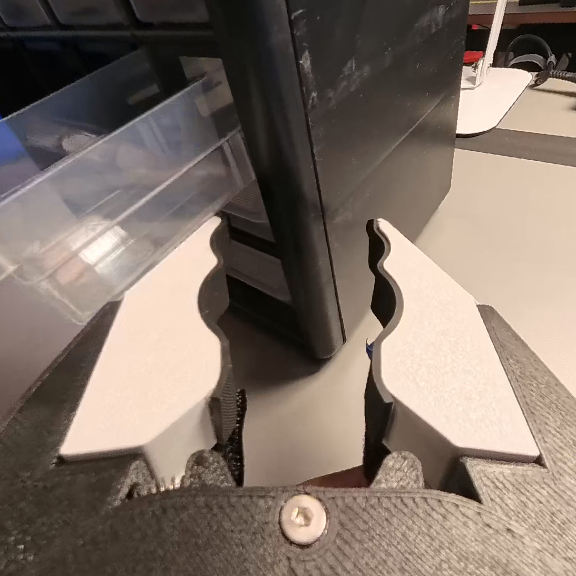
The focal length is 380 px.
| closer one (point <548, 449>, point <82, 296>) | point <548, 449> |
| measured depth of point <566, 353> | 19 cm |
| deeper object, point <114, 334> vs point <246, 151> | point <246, 151> |
